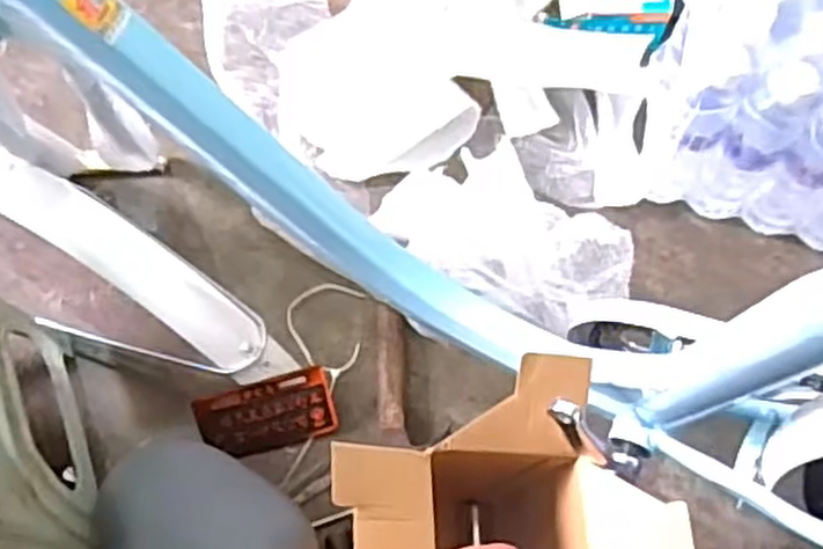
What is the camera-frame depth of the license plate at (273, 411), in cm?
83.6
